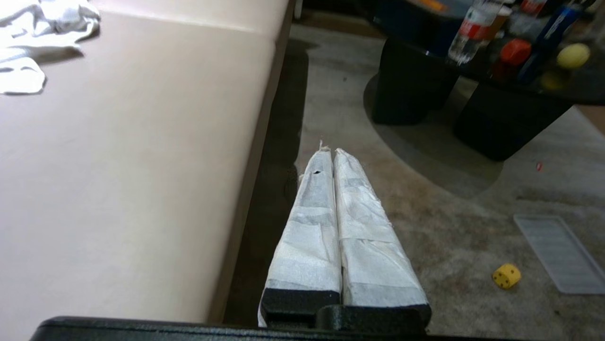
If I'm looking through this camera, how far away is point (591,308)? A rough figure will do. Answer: around 853 mm
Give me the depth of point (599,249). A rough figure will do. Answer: around 1006 mm
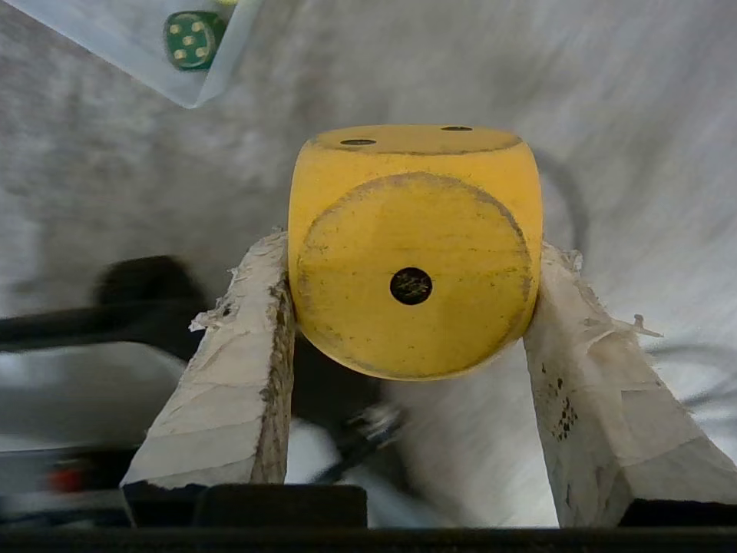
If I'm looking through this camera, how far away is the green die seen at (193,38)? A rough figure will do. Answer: around 463 mm
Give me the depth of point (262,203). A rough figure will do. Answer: around 569 mm
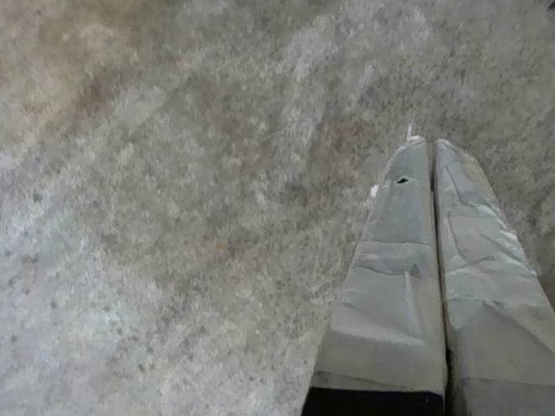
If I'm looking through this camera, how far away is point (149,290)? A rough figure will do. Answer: around 606 mm
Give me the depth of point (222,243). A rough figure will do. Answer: around 592 mm
